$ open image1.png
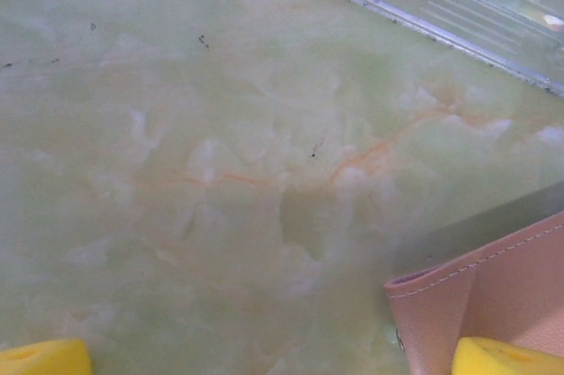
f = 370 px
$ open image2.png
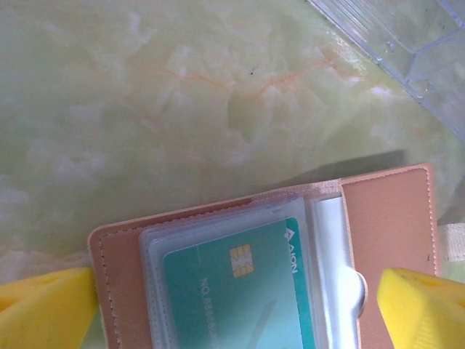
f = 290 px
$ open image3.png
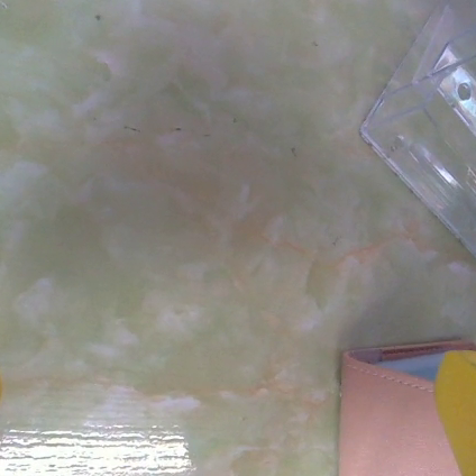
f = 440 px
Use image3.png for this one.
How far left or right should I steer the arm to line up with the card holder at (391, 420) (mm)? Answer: 67 mm to the right
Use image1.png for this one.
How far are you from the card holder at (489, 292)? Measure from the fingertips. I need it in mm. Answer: 58 mm
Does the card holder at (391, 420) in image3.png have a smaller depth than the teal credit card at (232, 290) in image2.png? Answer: no
